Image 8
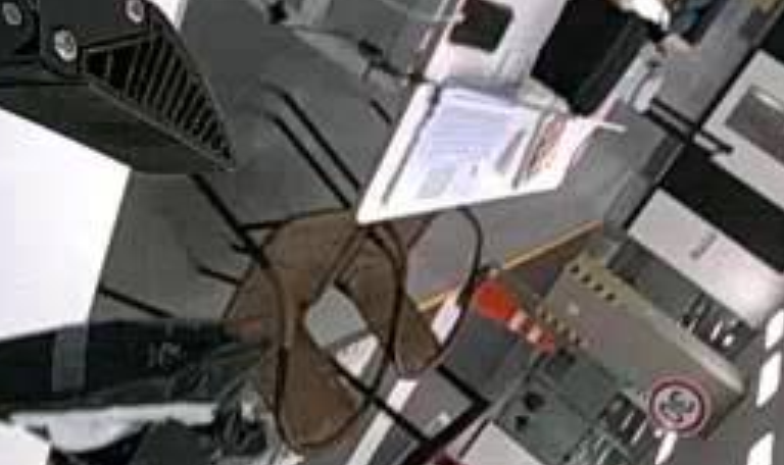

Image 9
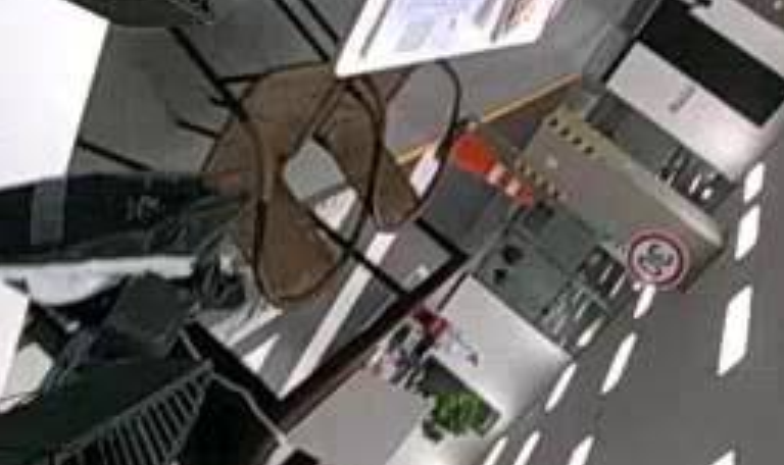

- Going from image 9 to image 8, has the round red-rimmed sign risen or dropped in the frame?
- dropped
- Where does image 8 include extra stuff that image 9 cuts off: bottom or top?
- top
